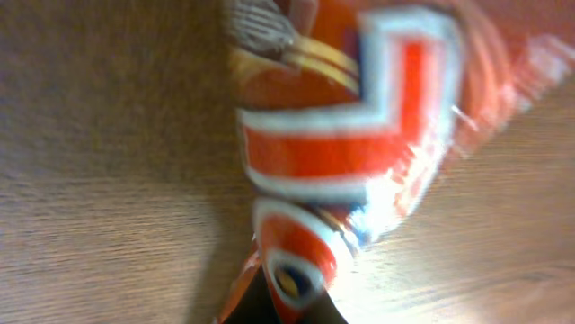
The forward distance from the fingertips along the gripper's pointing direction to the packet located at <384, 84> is 23 mm.
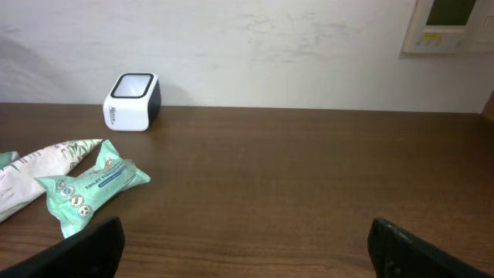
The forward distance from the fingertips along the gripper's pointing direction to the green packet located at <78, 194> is 165 mm.
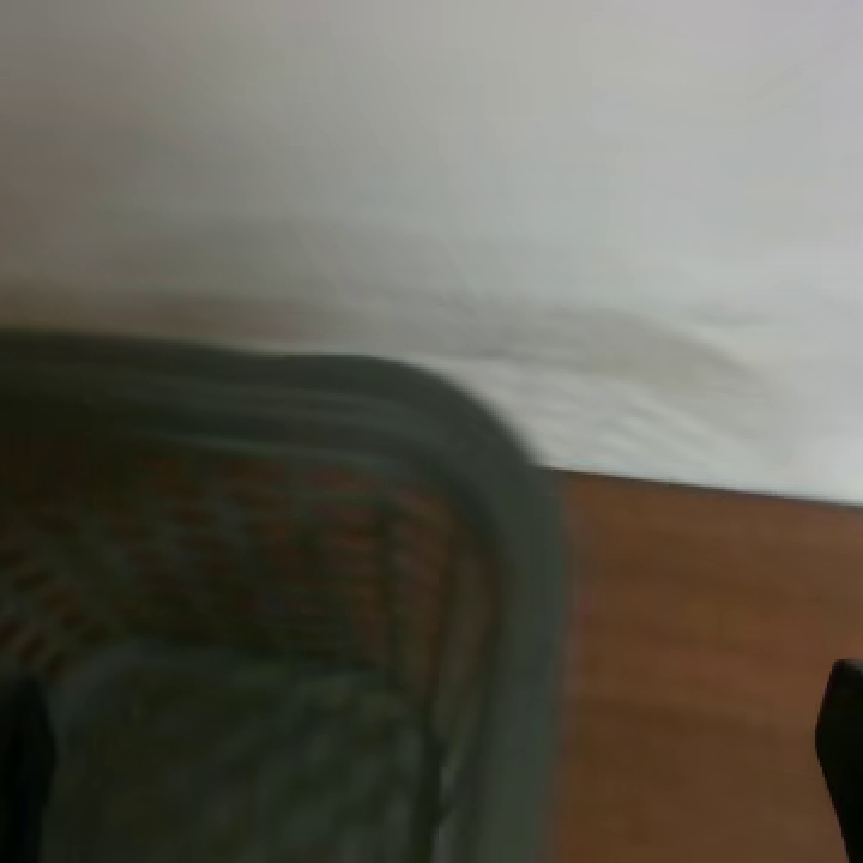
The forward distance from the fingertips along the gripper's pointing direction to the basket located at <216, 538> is 215 mm.
